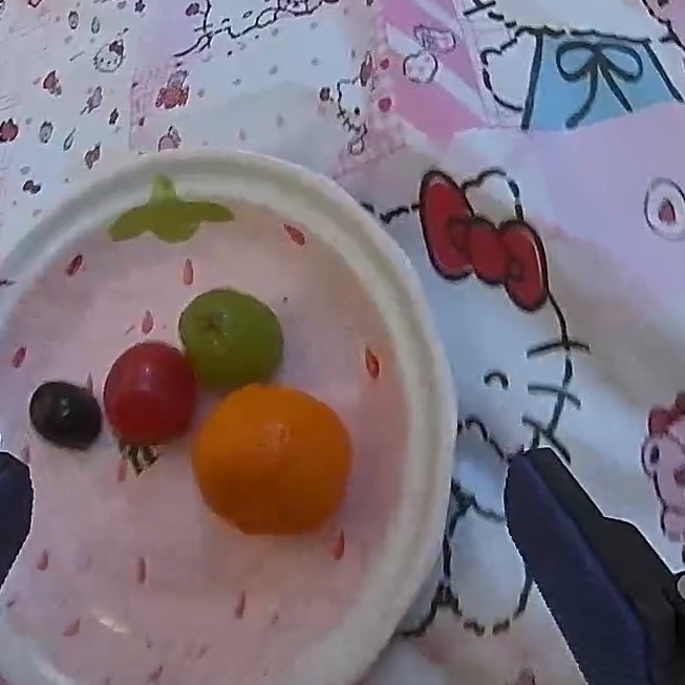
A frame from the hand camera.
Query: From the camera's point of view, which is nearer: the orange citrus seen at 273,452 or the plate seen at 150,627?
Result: orange citrus
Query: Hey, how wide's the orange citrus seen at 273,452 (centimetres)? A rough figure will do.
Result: 4
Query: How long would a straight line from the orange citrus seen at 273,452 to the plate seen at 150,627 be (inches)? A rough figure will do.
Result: 3
